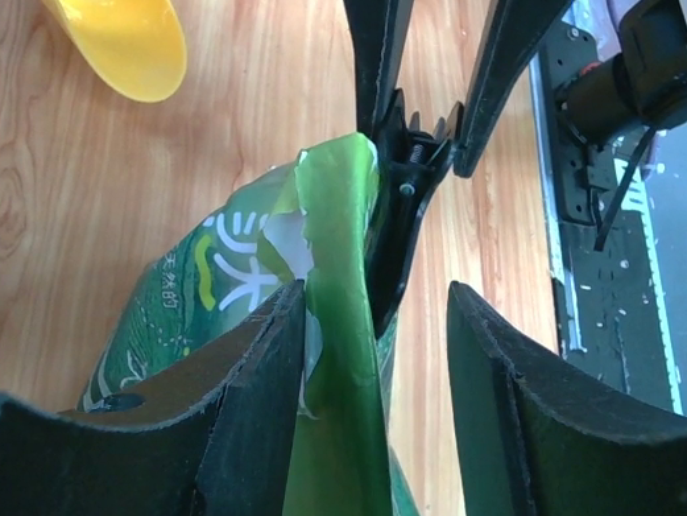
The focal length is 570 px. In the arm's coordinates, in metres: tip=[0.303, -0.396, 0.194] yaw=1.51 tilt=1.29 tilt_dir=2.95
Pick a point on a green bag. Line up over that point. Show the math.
Green bag: at (282, 235)
Spot straight below the gripper: (375, 293)
Gap right in the image ≈ -0.019 m
Gap up in the image ≈ 0.021 m
Image right, in the arm's axes = (cos(yaw), sin(yaw)) = (cos(1.51), sin(1.51)) = (0.061, 0.998)
Image up, in the arm's axes = (-sin(yaw), cos(yaw)) = (-0.998, 0.061)
Move = gap right · image right + gap up · image up = -0.019 · (0.061, 0.998) + 0.021 · (-0.998, 0.061) = (-0.022, -0.018) m
New position = tip + move = (0.303, -0.396) + (-0.022, -0.018) = (0.281, -0.414) m
Length of the move = √((-0.022)² + (-0.018)²) = 0.028 m
Lined up before the move (within 0.02 m)? 0.028 ≥ 0.02, so no
